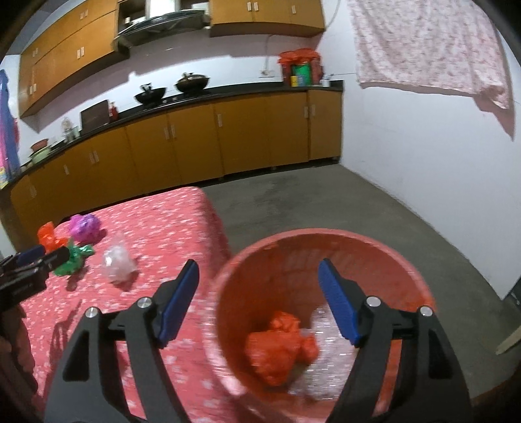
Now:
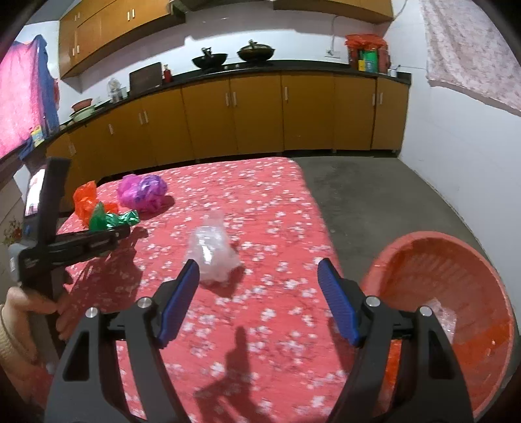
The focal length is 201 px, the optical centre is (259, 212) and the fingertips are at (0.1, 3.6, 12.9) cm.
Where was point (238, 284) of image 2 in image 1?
[134, 283]
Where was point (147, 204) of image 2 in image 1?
[88, 236]
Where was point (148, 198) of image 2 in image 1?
[88, 232]
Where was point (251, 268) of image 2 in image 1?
[143, 272]
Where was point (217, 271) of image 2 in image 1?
[119, 274]
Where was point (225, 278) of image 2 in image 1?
[125, 279]
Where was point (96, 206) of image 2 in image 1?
[56, 241]
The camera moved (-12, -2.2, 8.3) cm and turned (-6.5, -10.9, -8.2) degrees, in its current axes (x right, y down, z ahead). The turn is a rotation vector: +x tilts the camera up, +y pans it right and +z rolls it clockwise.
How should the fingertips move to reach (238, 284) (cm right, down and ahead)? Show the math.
In image 1: (134, 283)
Lens distortion: too large to triangulate
Estimated depth ≈ 18.8 cm
Right of the camera ≈ -2.0 cm
Down from the camera ≈ 7.1 cm
Offset = (right, down, depth) - fingertips = (-2.0, 7.1, 18.8) - (0.1, 3.6, 12.9) = (-2.1, 3.5, 5.9) cm
Between the fingers? no
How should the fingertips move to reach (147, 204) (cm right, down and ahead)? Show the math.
In image 1: (88, 236)
Lens distortion: too large to triangulate
Estimated depth ≈ 28.4 cm
Right of the camera ≈ -17.7 cm
Down from the camera ≈ -1.2 cm
Offset = (right, down, depth) - fingertips = (-17.7, -1.2, 28.4) - (0.1, 3.6, 12.9) = (-17.8, -4.8, 15.5) cm
Between the fingers? no
